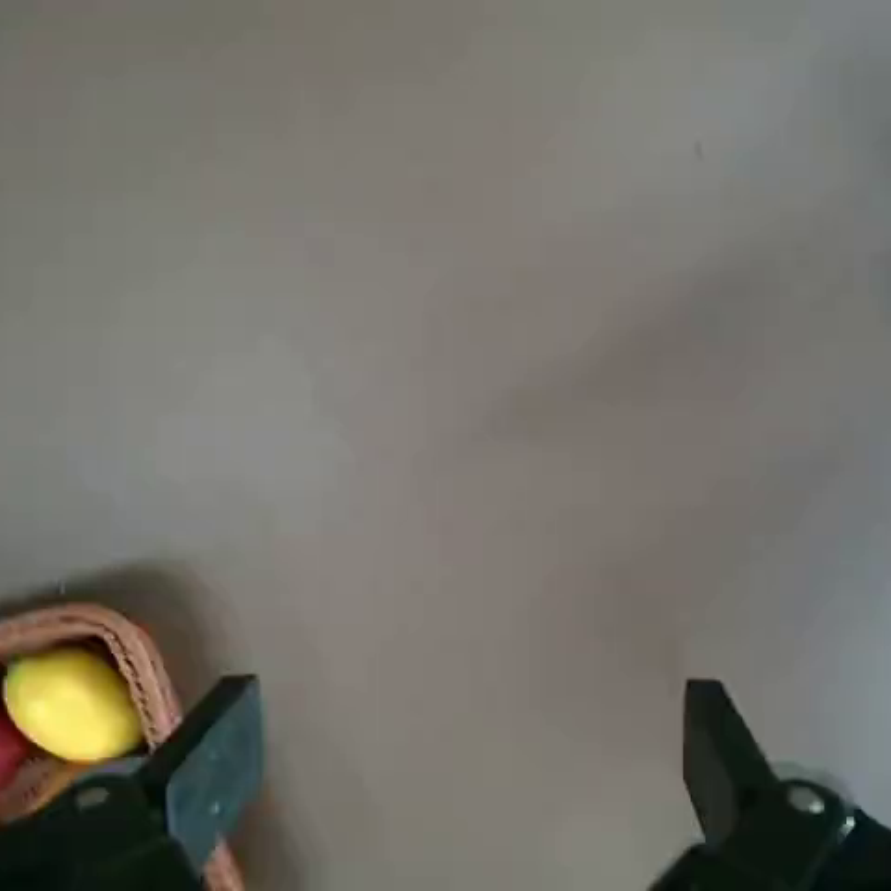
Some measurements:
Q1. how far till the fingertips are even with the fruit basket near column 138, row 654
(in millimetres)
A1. 265 mm.

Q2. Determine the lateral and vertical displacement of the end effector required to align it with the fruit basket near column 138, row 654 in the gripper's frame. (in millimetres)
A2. Left by 226 mm, then down by 105 mm.

